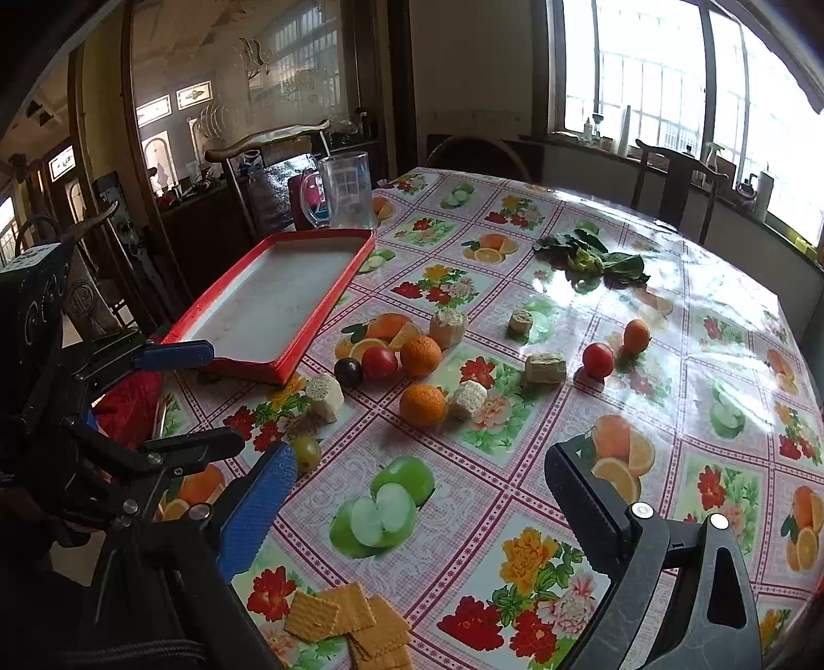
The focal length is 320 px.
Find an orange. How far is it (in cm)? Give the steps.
Position in the image: (418, 352)
Endpoints: (403, 365), (439, 346)
Size in the image = sqrt((439 - 403)**2 + (365 - 346)**2) = 41 px
Real size ~ 3.5 cm
Depth = focal length * real size / size in the image = 320 * 3.5 / 41 = 27.3 cm
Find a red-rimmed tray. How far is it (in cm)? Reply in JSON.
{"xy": [261, 315], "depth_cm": 36.7}
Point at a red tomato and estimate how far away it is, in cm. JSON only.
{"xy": [599, 361], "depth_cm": 25.7}
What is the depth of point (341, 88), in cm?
124.8
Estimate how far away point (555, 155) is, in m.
1.313
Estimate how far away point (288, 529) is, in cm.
18.4
